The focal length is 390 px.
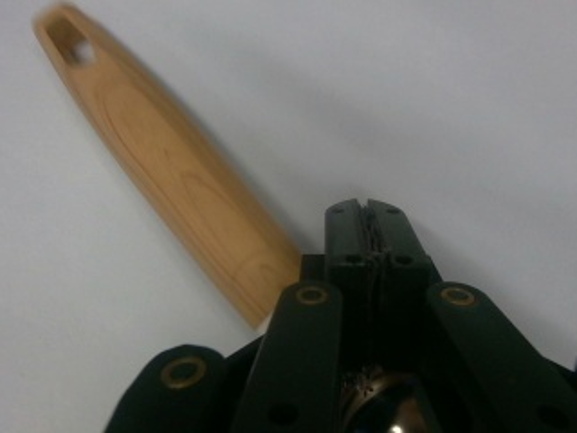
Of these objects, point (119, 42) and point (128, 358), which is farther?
point (119, 42)

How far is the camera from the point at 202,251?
10.2 cm

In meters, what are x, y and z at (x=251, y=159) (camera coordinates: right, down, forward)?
(-0.011, -0.018, 0.125)

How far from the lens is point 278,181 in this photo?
12.3cm

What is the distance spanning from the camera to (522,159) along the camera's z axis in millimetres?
126

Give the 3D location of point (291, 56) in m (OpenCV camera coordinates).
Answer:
(0.001, -0.055, 0.136)

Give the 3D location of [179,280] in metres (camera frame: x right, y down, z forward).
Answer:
(-0.031, 0.018, 0.114)

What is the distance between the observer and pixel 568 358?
108mm

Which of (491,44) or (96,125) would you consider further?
(491,44)

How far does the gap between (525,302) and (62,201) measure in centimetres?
14.2

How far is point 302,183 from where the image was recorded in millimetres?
123

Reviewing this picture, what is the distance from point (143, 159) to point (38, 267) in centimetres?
4.3

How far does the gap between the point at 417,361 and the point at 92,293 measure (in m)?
0.089

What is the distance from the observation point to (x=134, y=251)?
11.7cm

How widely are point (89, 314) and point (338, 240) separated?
75 mm

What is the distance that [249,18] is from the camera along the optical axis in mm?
140

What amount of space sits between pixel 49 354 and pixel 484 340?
0.354ft

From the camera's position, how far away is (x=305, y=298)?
0.073 meters

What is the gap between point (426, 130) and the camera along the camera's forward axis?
12.8cm

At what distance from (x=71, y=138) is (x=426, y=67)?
120mm

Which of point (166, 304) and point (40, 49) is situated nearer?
point (166, 304)
